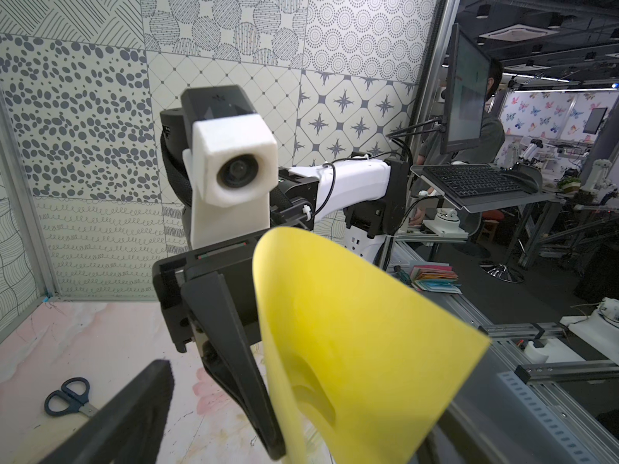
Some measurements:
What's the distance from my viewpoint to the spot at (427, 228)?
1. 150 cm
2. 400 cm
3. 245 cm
1
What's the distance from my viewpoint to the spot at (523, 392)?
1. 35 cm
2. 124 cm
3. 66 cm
3
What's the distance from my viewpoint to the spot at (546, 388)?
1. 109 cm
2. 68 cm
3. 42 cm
2
